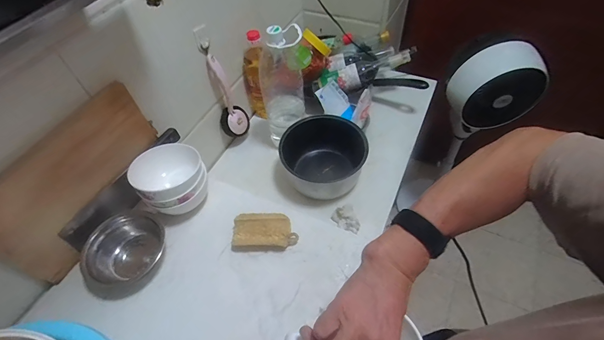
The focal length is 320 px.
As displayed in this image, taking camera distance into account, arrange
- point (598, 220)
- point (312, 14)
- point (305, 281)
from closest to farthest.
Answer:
point (598, 220) → point (305, 281) → point (312, 14)

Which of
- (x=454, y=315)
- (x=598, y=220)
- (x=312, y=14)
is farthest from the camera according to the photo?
(x=454, y=315)

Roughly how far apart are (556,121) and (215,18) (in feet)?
4.02

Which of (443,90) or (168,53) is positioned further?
(443,90)

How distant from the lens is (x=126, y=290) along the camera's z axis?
1.713 ft

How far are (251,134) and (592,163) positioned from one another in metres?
0.77

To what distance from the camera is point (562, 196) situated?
0.959ft

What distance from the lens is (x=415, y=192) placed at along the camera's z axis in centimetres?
164.3

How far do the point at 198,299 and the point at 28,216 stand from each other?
0.28m

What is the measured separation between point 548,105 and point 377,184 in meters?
0.71

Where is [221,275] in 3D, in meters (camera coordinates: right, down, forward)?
(-0.135, 0.178, 0.528)

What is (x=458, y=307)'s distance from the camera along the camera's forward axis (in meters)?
1.28

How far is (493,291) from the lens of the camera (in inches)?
54.95

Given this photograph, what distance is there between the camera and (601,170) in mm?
274

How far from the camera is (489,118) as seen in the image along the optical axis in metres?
1.01

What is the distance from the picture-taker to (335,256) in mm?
542

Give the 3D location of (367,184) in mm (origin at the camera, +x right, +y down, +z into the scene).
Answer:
(168, 38, 800)

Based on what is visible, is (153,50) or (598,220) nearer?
(598,220)

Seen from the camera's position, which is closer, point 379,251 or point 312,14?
point 379,251

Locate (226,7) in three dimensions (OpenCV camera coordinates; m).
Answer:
(-0.179, -0.386, 0.763)

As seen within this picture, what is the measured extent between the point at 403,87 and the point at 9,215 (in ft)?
3.03

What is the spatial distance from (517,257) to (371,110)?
97.7 centimetres

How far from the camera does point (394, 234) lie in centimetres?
34.9
